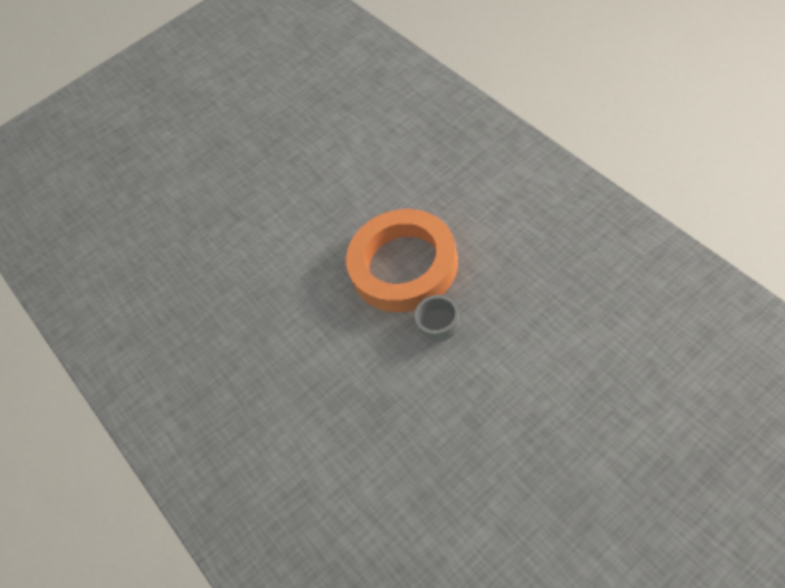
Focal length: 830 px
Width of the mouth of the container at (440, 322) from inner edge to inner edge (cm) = 3.7
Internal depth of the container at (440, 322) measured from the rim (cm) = 1.8
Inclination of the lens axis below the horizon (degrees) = 56
